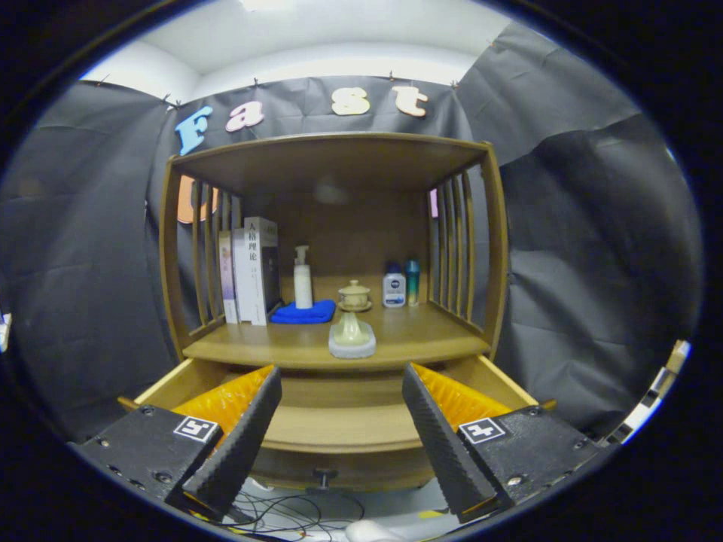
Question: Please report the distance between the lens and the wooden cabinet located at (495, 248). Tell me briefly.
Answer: Roughly 333 mm from the viewpoint.

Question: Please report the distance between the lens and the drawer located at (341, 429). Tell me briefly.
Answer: Roughly 286 mm from the viewpoint.

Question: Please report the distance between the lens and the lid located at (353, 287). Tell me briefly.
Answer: Roughly 628 mm from the viewpoint.

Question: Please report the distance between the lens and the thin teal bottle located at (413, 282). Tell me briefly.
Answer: Roughly 667 mm from the viewpoint.

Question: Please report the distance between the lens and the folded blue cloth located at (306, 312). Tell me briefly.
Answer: Roughly 535 mm from the viewpoint.

